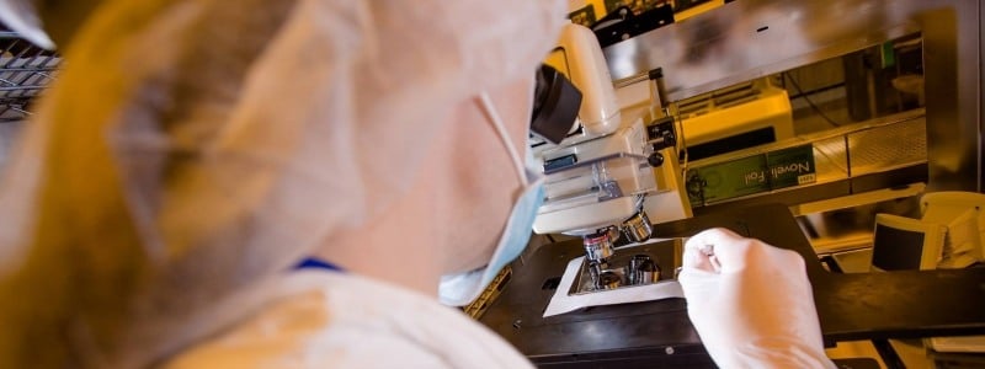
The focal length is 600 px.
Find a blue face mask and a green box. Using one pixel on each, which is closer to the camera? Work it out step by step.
Blue face mask: pixel (512, 229), depth ≈ 47.6 cm
Green box: pixel (728, 180), depth ≈ 128.8 cm
Compare the depths: 47.6 < 128.8
Closer: blue face mask
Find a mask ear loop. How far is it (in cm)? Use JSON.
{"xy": [502, 134], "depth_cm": 43.0}
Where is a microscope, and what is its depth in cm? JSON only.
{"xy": [605, 164], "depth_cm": 76.1}
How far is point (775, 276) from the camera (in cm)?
68.5
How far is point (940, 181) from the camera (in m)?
1.099
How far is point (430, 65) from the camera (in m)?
0.352
